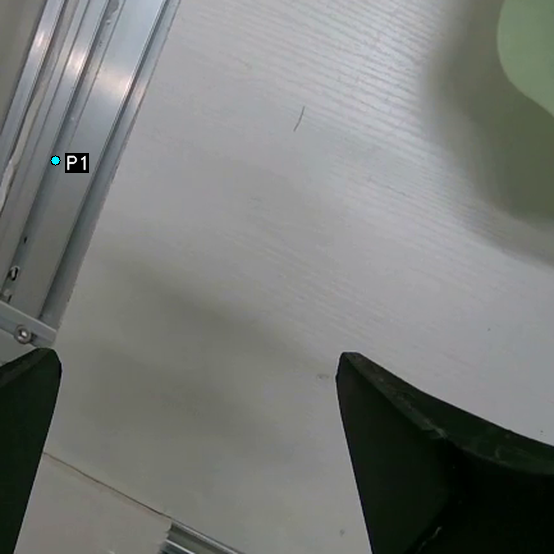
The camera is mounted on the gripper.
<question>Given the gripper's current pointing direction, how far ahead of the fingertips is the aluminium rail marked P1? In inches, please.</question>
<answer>6.8</answer>
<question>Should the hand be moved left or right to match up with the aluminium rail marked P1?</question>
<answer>left</answer>
